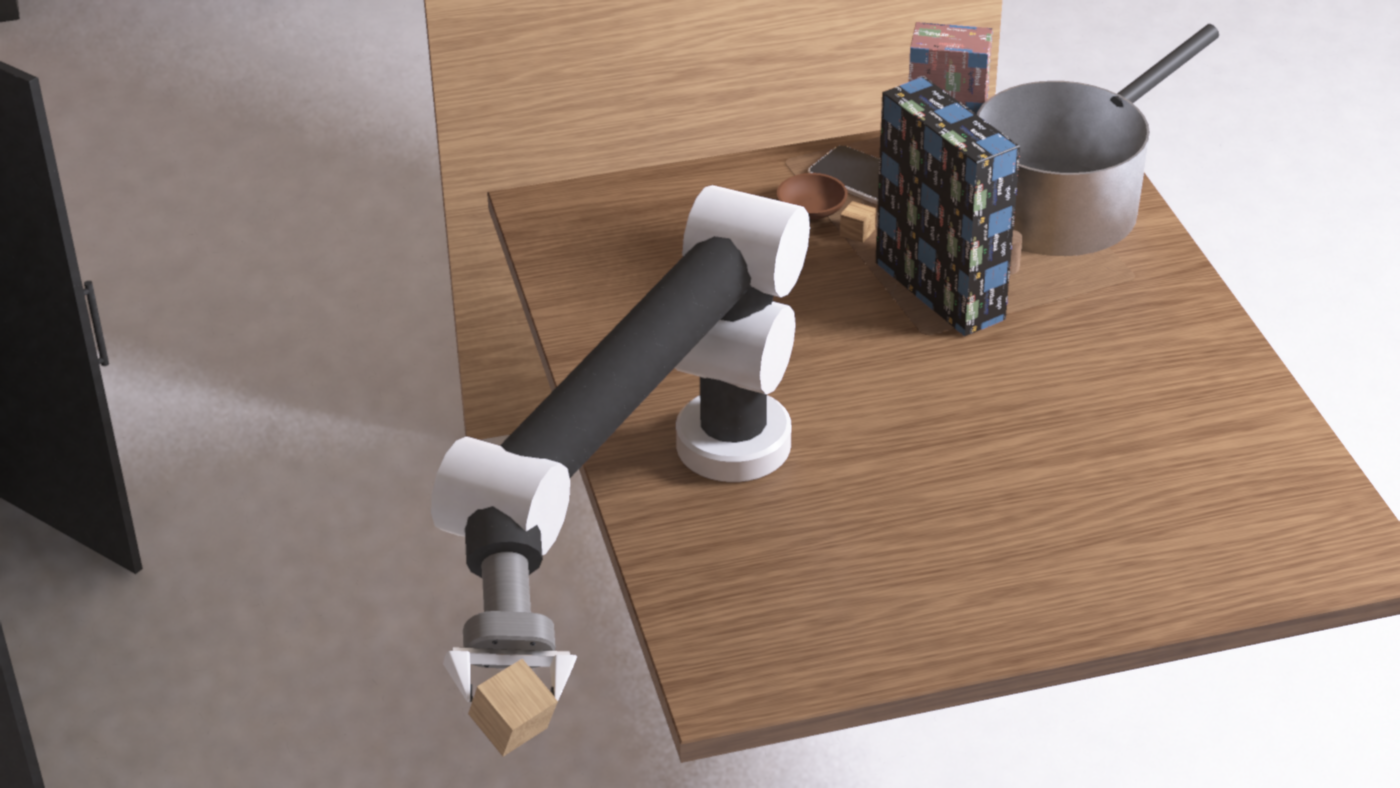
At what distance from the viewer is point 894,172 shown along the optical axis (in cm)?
271.1

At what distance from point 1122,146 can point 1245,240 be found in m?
1.150

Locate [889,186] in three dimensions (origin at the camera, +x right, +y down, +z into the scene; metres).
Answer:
(0.211, -0.231, 2.731)

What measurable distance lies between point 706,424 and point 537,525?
32.4 centimetres

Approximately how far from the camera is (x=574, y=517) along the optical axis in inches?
137.05

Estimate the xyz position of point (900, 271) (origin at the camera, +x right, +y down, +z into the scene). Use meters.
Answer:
(0.227, -0.139, 2.776)

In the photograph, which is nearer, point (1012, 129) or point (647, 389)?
point (647, 389)

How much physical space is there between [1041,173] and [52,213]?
1.213 metres

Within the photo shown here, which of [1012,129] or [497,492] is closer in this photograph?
[497,492]

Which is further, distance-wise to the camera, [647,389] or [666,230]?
[666,230]

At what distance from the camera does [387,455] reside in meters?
3.593

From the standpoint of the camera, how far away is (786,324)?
8.095 ft

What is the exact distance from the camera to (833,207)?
286.7 centimetres

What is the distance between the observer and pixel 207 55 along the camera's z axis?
14.696 ft

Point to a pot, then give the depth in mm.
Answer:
(1080, 144), 2945 mm

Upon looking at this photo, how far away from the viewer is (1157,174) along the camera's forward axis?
4.137 meters

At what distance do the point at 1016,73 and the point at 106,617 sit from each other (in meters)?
1.947

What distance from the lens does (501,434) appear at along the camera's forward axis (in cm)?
362.2

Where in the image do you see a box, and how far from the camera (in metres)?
(946, 204), 2.642 metres
